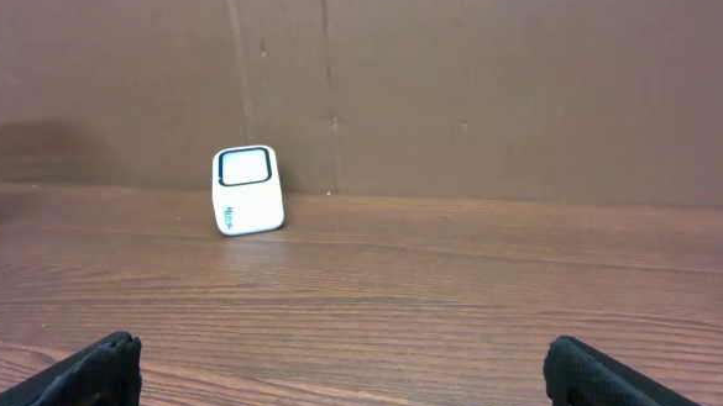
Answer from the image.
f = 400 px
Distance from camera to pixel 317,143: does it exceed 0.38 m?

Yep

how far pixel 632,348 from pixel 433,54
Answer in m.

Taking depth into account, pixel 632,348 and pixel 433,54 are 0.412 m apart.

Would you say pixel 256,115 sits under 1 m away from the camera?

Yep

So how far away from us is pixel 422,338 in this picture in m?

The range from the camera to pixel 422,338 is 0.354 m.

